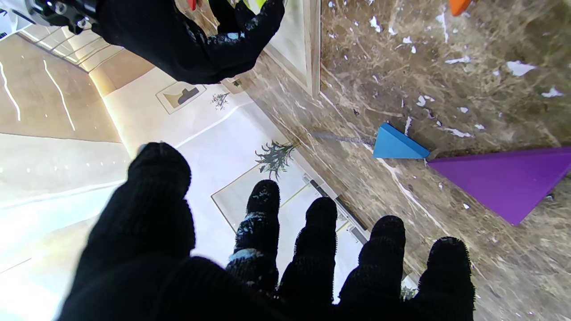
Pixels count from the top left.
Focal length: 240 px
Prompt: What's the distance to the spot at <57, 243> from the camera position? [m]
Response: 0.473 meters.

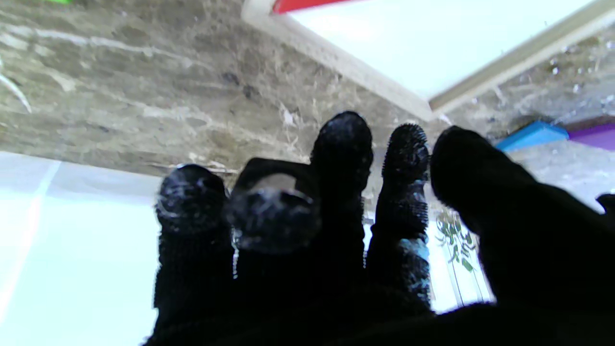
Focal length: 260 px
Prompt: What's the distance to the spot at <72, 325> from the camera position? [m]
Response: 0.230 meters.

